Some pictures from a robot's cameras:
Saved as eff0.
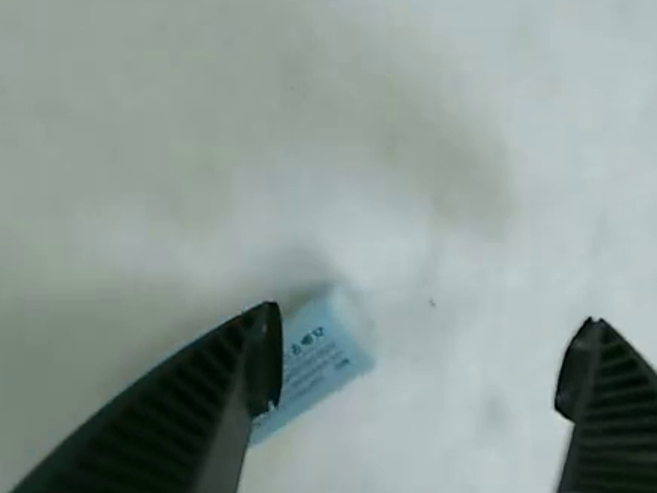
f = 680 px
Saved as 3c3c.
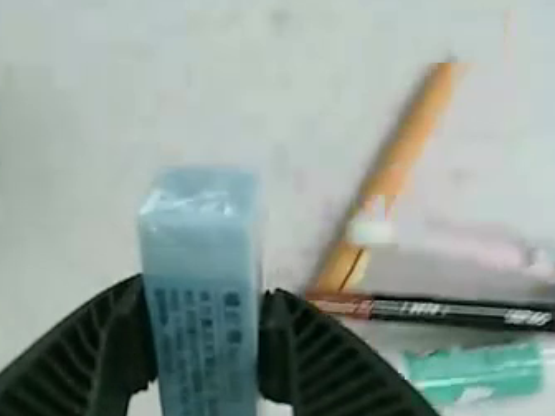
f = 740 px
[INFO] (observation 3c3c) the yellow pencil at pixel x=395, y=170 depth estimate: 28.6 cm.
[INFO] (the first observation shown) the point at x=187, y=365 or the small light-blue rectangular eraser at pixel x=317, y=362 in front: The point at x=187, y=365.
